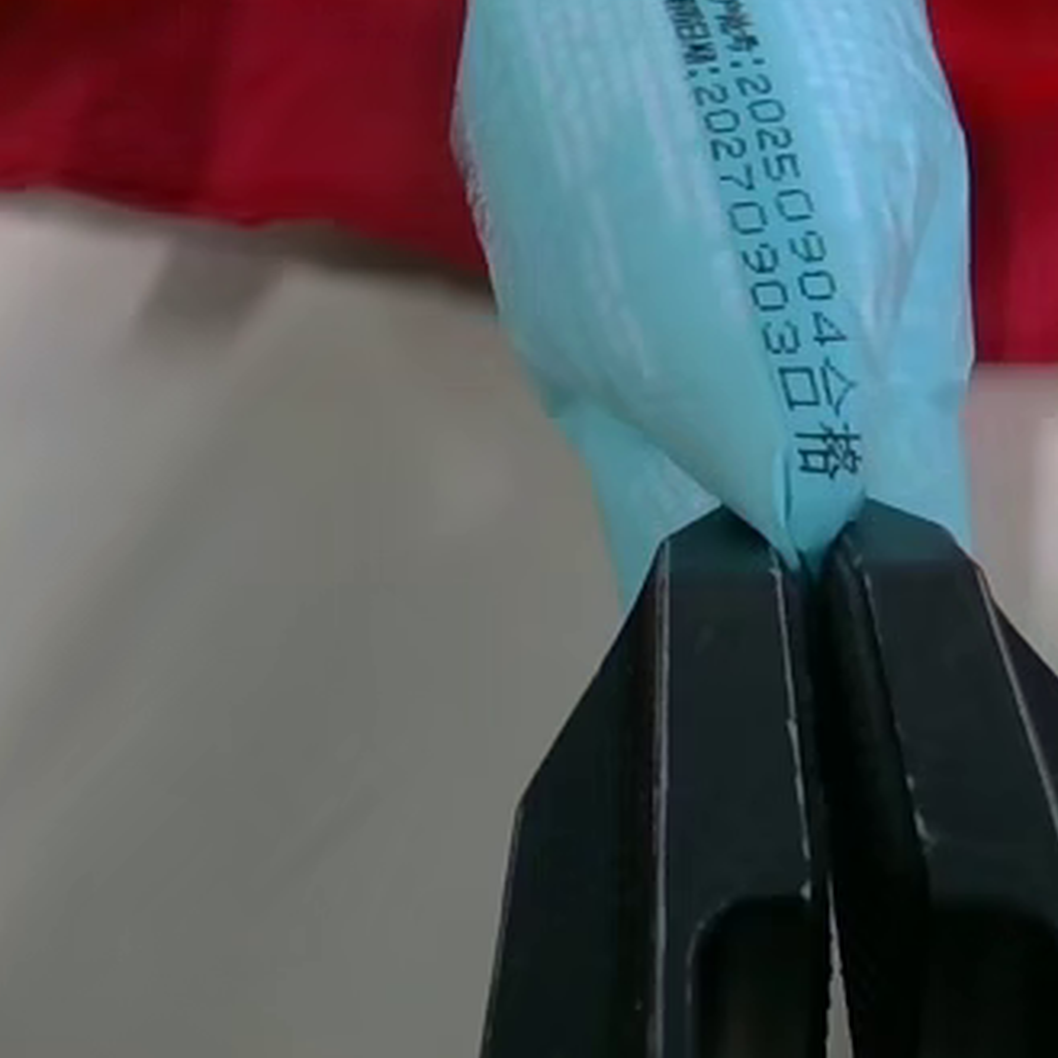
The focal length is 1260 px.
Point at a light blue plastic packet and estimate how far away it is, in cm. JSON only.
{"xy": [705, 181], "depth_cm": 9.8}
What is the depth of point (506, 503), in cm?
14.0
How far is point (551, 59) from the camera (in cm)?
10.8
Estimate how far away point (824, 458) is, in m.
0.088
